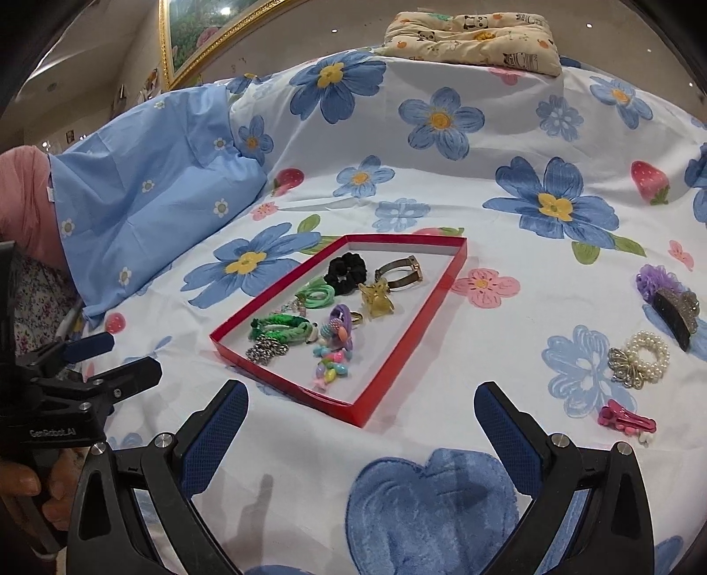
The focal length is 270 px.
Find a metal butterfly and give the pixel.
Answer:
(640, 358)

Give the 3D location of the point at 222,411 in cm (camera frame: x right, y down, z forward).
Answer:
(-5.0, 4.0, 8.5)

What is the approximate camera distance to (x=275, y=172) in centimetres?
70.9

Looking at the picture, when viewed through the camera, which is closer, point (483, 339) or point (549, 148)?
point (483, 339)

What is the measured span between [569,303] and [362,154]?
541 millimetres

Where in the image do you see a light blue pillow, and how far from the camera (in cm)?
(146, 207), 54.1 cm

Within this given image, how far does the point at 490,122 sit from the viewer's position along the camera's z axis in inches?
16.75

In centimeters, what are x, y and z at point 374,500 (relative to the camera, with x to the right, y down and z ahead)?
(0.9, 10.9, 12.2)

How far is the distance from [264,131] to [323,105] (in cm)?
22.7

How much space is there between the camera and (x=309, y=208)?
0.595 meters

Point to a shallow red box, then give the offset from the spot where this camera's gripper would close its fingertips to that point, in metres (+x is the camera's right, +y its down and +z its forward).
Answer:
(410, 335), offset (0.042, -0.009, 0.096)

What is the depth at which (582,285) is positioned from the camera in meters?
0.247

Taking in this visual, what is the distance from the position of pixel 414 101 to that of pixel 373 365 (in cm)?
54.8

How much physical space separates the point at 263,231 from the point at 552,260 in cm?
55.5

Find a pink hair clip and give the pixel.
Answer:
(625, 419)

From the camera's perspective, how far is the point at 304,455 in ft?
0.481

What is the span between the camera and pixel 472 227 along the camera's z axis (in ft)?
1.298

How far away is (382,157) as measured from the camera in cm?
56.1

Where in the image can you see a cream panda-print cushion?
[477, 35]

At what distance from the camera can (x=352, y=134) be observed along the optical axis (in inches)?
21.88

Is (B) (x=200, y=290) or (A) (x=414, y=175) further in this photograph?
(A) (x=414, y=175)

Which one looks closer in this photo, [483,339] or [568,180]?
[483,339]
